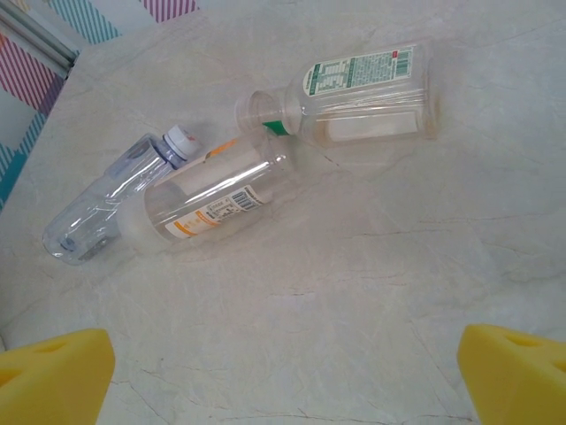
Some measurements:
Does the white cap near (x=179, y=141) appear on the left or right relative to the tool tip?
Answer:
left
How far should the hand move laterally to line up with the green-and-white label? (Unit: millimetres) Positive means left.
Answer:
-41
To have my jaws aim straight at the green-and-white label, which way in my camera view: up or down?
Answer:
up
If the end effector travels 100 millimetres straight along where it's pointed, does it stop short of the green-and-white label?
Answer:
Yes.
